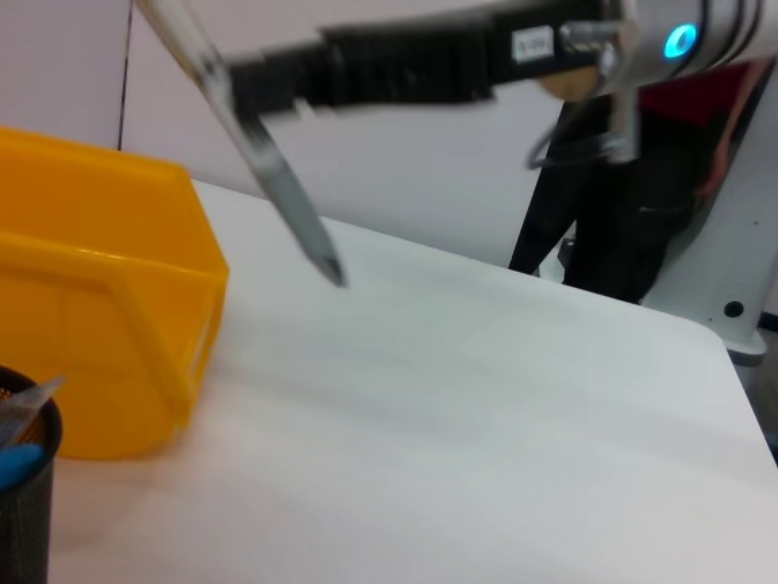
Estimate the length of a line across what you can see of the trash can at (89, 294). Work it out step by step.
True size ≈ 17.6 cm
Edges: (89, 146), (89, 458)
Size in the image = 458 − 146 = 312 px
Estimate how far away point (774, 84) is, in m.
1.784
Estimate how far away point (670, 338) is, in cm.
72.1
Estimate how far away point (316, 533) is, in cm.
41.2
